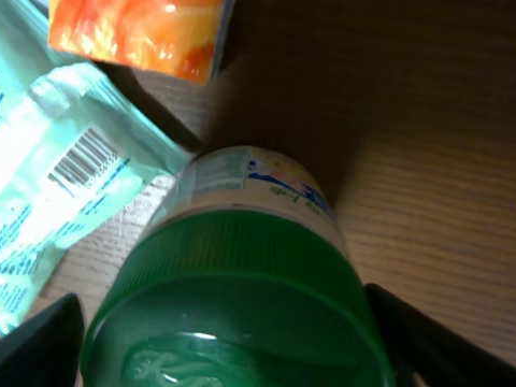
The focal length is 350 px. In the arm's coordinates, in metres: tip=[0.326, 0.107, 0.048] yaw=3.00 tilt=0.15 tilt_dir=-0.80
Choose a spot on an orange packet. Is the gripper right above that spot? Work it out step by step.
Orange packet: pixel (160, 36)
Where the gripper would land: (213, 320)
Offset right in the image ≈ -0.019 m
Offset up in the image ≈ 0.073 m
Image right, in the arm's axes = (cos(yaw), sin(yaw)) = (cos(3.00), sin(3.00)) = (-0.990, 0.141)
Image up, in the arm's axes = (-sin(yaw), cos(yaw)) = (-0.141, -0.990)
Move = offset right * image right + offset up * image up = -0.019 * (-0.990, 0.141) + 0.073 * (-0.141, -0.990) = (0.009, -0.075) m
New position = tip + move = (0.326, 0.107) + (0.009, -0.075) = (0.335, 0.032) m
Length of the move = sqrt(0.009^2 + (-0.075)^2) = 0.076 m
Lined up (within 0.02 m)? 0.076 >= 0.02, so no
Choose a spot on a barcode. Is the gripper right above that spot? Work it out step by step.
Barcode: pixel (89, 159)
Where the gripper would land: (213, 320)
Offset right in the image ≈ -0.047 m
Offset up in the image ≈ 0.035 m
Image right, in the arm's axes = (cos(yaw), sin(yaw)) = (cos(3.00), sin(3.00)) = (-0.990, 0.141)
Image up, in the arm's axes = (-sin(yaw), cos(yaw)) = (-0.141, -0.990)
Move = offset right * image right + offset up * image up = -0.047 * (-0.990, 0.141) + 0.035 * (-0.141, -0.990) = (0.042, -0.041) m
New position = tip + move = (0.326, 0.107) + (0.042, -0.041) = (0.368, 0.066) m
Length of the move = sqrt(0.042^2 + (-0.041)^2) = 0.059 m
Lined up (within 0.02 m)? 0.059 >= 0.02, so no
